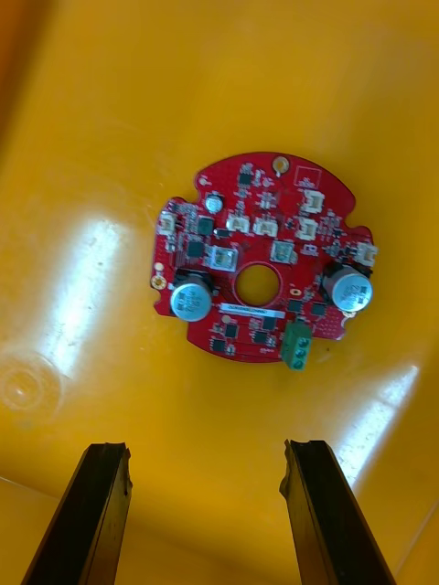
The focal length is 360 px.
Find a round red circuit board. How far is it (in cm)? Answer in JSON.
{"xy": [262, 261], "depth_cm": 15.0}
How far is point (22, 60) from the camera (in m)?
0.15
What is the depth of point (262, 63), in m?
0.15
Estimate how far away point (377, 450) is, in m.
0.17
